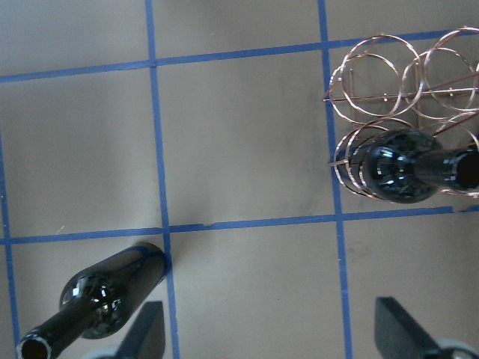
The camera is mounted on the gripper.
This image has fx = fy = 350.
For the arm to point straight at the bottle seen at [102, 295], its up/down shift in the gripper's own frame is 7 cm down.
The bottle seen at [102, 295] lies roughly 23 cm from the fingertips.
